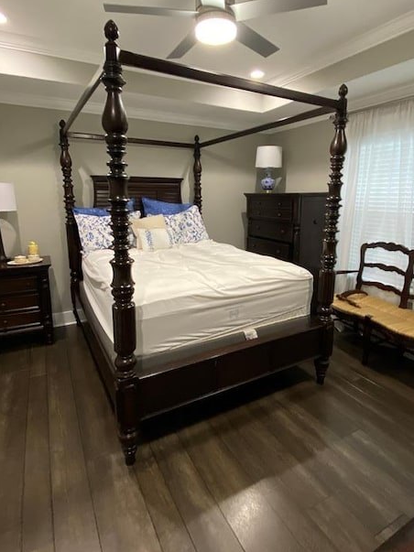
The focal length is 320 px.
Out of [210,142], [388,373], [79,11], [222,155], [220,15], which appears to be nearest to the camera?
[220,15]

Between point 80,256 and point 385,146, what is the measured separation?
10.7 ft

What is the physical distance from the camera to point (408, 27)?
2060mm

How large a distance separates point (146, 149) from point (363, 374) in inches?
130

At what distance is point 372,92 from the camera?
9.41 feet

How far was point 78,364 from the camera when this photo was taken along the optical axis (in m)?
2.87

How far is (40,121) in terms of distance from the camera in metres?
3.20

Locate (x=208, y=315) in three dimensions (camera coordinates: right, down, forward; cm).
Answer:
(1, 24, 204)

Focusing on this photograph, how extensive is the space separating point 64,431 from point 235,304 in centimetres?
134

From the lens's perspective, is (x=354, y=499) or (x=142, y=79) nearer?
(x=354, y=499)

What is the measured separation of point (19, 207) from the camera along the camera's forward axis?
329 cm

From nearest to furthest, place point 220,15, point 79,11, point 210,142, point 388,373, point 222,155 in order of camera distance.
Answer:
point 220,15 → point 79,11 → point 388,373 → point 210,142 → point 222,155

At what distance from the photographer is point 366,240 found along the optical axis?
10.7ft

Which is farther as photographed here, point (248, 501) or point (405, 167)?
point (405, 167)

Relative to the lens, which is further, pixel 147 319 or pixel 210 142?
pixel 210 142

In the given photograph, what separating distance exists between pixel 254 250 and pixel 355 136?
1.82 metres

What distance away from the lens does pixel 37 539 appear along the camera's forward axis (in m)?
1.50

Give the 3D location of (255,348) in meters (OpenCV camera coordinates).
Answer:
(0.32, 0.47, 2.14)

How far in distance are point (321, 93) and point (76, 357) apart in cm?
335

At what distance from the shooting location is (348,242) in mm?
3441

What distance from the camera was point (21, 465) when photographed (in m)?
1.87

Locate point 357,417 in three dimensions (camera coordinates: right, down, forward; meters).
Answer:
(1.02, 0.95, 2.21)

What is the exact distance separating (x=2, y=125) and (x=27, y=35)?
979 millimetres
